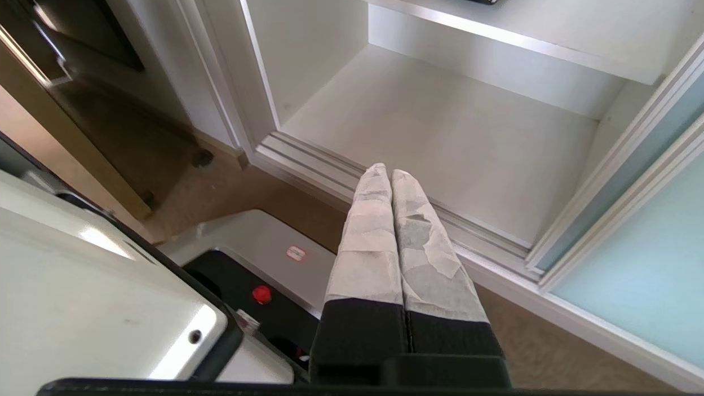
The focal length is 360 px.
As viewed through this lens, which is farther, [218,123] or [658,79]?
[218,123]

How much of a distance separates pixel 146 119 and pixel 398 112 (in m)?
0.852

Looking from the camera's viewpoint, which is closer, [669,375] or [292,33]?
[669,375]

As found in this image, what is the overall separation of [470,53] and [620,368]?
0.833 metres

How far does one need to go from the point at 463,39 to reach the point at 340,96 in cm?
37.5

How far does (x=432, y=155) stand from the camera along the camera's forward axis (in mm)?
937

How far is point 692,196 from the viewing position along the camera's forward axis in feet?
1.374

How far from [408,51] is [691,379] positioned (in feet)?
3.331

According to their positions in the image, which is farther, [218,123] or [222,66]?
[218,123]

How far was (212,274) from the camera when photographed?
0.630m

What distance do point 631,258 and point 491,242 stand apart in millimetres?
286

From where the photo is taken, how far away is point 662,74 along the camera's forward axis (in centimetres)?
42.3

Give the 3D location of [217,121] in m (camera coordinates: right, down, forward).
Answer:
(-0.348, -0.200, 0.954)

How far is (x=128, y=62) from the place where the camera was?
3.115 feet

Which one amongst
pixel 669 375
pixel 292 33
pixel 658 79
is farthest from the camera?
pixel 292 33

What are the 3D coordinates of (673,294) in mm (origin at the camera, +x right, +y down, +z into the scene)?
(486, 146, 544)

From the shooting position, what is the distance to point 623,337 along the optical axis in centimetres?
67.8

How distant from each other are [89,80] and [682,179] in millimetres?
1665

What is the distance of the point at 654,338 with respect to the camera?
64.0cm

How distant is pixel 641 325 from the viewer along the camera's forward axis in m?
0.635

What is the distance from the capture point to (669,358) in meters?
0.649

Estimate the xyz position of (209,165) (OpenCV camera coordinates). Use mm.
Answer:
(-425, -97, 1099)

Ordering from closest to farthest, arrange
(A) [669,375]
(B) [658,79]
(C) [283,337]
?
1. (B) [658,79]
2. (C) [283,337]
3. (A) [669,375]
